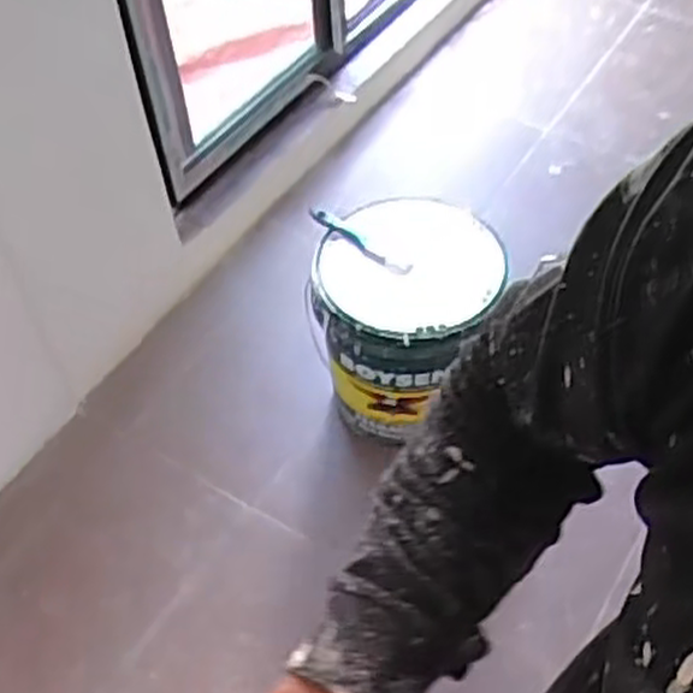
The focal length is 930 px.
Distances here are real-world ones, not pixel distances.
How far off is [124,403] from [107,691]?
0.609 m

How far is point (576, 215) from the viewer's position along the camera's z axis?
101.82 inches

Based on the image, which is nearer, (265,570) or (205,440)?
(265,570)

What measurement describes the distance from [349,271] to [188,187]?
2.091 ft

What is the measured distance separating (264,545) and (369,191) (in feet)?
4.581

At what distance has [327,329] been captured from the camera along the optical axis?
159.1cm

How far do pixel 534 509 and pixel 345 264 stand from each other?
1.205m

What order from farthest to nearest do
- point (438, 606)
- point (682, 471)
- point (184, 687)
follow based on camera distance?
point (184, 687) > point (438, 606) > point (682, 471)

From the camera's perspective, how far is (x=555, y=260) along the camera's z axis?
1.372 feet

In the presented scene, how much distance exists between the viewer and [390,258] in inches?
63.26

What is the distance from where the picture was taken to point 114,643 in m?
1.690

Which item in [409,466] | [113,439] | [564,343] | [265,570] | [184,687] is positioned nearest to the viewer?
[564,343]

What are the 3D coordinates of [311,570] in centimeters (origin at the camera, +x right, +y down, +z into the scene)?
(-6.5, 40.9, 167.0)

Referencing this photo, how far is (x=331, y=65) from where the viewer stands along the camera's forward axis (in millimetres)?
2498

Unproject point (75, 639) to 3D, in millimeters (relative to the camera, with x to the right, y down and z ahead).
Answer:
(-490, 530, 1665)

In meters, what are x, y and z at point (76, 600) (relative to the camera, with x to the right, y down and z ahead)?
(-0.493, 0.465, 1.686)

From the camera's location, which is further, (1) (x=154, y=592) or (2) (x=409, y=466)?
(1) (x=154, y=592)

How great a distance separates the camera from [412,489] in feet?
1.374

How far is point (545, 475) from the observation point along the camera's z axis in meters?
0.413

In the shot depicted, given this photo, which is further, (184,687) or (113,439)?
(113,439)

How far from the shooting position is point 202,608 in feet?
5.255

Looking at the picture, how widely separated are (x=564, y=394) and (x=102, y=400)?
158.9 centimetres

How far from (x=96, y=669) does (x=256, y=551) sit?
35.5 cm
